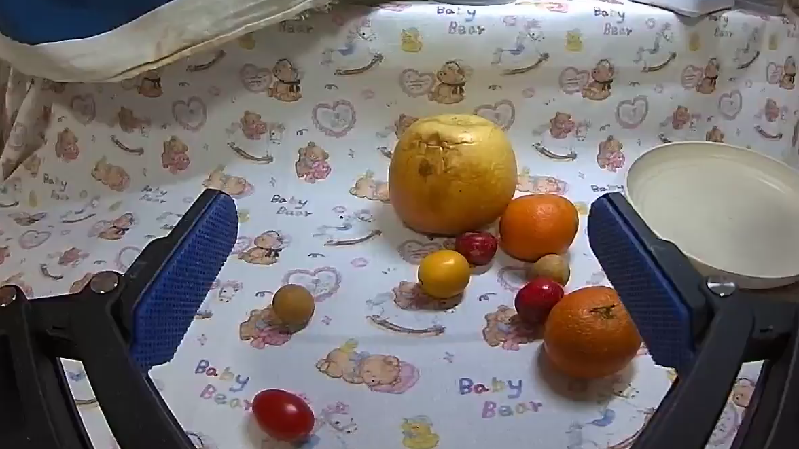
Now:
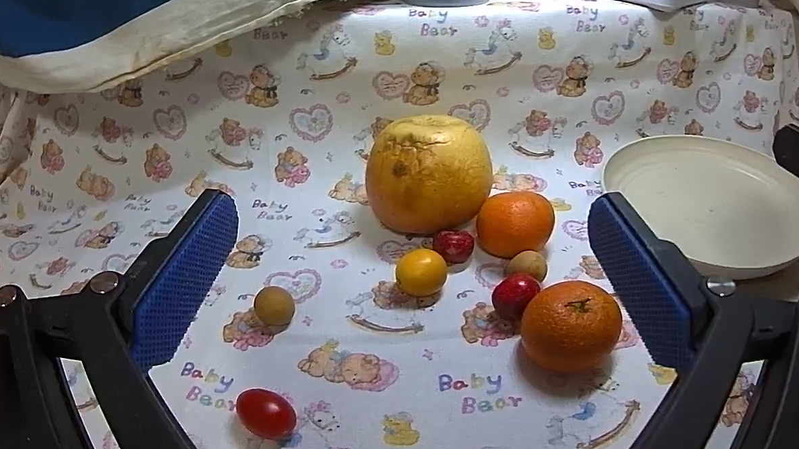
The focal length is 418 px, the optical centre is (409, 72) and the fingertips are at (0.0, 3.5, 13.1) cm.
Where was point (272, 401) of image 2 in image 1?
[289, 402]
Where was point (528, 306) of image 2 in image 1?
[552, 310]
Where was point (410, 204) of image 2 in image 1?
[434, 204]
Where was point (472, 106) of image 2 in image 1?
[497, 107]
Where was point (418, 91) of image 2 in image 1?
[444, 89]
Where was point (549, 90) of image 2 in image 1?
[574, 92]
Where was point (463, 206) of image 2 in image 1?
[488, 208]
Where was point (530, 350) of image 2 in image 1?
[553, 355]
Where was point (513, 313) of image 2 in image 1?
[536, 317]
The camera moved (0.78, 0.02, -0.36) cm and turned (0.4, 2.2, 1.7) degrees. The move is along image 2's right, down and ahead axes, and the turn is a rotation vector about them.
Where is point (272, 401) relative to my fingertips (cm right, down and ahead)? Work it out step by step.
Same point in image 1: (289, 402)
Lens distortion: too large to triangulate
Depth by eye ≈ 12.9 cm
Right of the camera ≈ -5.8 cm
Down from the camera ≈ 14.0 cm
Offset = (right, down, depth) − fingertips = (-5.8, 14.0, 12.9) − (0.0, 3.5, 13.1) = (-5.8, 10.5, -0.2) cm
Between the fingers? no
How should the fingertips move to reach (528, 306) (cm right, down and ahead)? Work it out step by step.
Same point in image 1: (552, 310)
Lens distortion: too large to triangulate
Depth by eye ≈ 17.6 cm
Right of the camera ≈ 5.8 cm
Down from the camera ≈ 11.4 cm
Offset = (right, down, depth) − fingertips = (5.8, 11.4, 17.6) − (0.0, 3.5, 13.1) = (5.8, 7.9, 4.5) cm
Between the fingers? no
